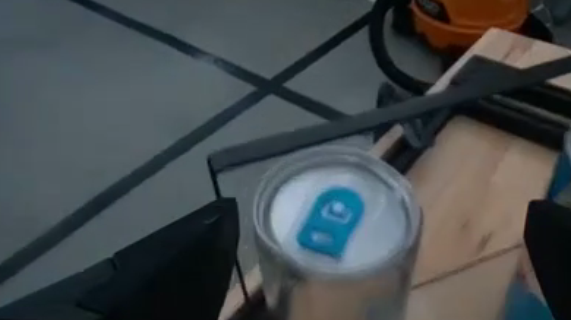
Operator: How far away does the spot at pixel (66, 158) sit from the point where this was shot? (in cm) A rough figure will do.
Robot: The spot at pixel (66, 158) sits about 175 cm away.
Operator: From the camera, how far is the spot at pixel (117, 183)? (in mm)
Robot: 1634 mm from the camera.
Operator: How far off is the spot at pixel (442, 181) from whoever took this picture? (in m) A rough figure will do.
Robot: Depth: 0.39 m.
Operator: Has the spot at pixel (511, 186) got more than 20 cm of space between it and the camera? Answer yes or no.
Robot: Yes.
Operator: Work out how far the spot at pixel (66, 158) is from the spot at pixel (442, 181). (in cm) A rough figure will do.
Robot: Approximately 163 cm.
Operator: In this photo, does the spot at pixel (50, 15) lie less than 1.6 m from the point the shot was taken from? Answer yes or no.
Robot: No.
